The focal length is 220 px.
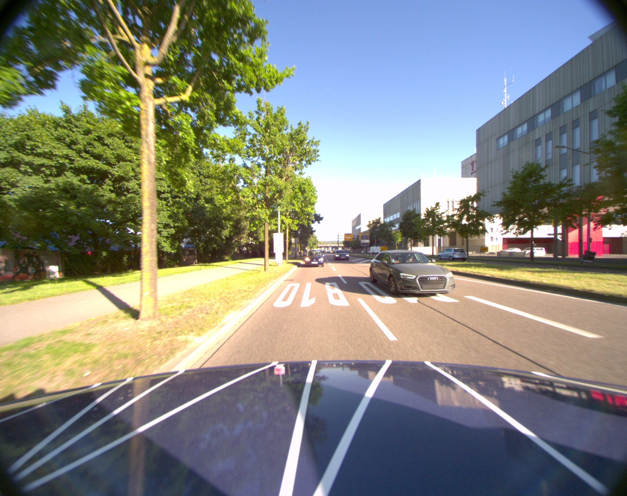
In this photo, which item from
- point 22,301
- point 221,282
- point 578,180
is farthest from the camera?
point 578,180

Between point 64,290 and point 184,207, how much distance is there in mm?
12122

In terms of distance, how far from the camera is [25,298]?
6728mm

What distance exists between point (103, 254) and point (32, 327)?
12.9m

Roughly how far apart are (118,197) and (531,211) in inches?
1398

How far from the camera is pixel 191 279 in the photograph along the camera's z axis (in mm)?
11136

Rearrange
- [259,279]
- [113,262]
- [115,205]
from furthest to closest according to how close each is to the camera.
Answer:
[113,262] > [115,205] > [259,279]

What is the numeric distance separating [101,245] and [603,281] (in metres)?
27.4

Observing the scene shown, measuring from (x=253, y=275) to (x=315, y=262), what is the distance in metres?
7.67

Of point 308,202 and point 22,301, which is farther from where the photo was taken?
point 308,202

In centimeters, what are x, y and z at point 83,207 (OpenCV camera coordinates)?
(-1323, -245, 1259)

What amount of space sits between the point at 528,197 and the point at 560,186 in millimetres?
3920

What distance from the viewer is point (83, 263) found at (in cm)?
1546

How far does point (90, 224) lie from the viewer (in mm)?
11745

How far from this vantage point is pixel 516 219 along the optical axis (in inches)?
948

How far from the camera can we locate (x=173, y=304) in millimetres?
6357

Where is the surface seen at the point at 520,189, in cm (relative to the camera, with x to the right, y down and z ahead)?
(2117, -620, 2260)

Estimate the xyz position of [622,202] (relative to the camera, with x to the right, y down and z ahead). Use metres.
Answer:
(23.72, -3.69, 16.99)

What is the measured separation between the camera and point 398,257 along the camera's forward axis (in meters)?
9.54

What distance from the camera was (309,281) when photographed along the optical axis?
11202 millimetres

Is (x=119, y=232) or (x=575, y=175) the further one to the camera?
(x=575, y=175)

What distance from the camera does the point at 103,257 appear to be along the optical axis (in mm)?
14460

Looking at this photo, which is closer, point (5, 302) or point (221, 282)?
point (5, 302)
